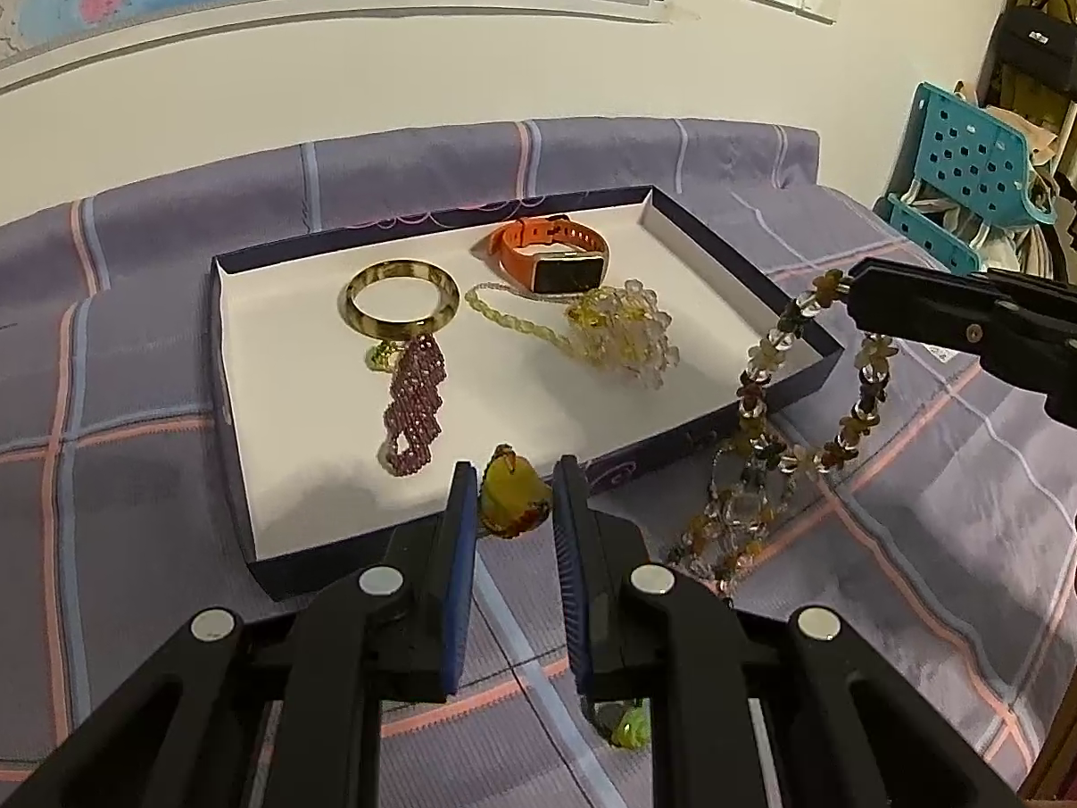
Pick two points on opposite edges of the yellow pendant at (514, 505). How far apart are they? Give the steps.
Real size ≈ 2.0 cm
Edge pixels: (513, 538), (517, 454)
Size in the image = sqrt((517 - 513)^2 + (538 - 454)^2) = 84 px
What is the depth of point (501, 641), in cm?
17.0
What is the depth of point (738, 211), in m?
0.424
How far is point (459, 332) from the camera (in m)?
0.284
